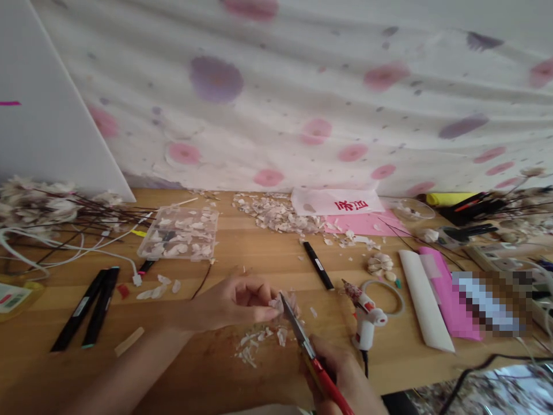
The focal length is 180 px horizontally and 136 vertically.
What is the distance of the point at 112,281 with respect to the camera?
0.33m

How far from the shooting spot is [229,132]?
41.6cm

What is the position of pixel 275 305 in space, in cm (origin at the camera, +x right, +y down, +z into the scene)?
(-0.2, 14.8, 20.7)

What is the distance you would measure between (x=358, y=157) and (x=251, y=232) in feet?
1.38

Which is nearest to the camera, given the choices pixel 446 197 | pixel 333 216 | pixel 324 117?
pixel 324 117

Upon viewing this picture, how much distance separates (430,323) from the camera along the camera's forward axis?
386 mm

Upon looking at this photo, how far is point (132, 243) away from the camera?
38.9 centimetres

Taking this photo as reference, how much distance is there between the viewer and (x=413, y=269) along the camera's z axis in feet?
1.59

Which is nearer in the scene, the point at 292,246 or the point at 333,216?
the point at 292,246

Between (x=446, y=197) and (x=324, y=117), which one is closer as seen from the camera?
(x=324, y=117)

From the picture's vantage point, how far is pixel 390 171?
25.38 inches

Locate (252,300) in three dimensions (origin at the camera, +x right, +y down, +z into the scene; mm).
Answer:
(-32, 161, 236)

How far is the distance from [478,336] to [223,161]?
0.83 metres

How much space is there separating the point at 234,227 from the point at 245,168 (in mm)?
228

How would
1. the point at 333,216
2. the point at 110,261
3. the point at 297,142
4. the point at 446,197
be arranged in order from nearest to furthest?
the point at 110,261
the point at 297,142
the point at 333,216
the point at 446,197

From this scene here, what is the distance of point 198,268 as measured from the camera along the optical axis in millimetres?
375

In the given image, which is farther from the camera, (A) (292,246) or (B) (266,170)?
(B) (266,170)

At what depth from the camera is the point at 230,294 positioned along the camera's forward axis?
210mm

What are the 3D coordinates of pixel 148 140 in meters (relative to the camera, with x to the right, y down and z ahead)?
(-0.299, -0.205, 0.402)

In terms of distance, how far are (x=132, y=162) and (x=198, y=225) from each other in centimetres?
27.3

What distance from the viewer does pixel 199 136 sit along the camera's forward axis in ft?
1.35

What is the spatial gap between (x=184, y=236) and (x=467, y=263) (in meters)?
0.81

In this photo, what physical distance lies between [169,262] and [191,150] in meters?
0.35
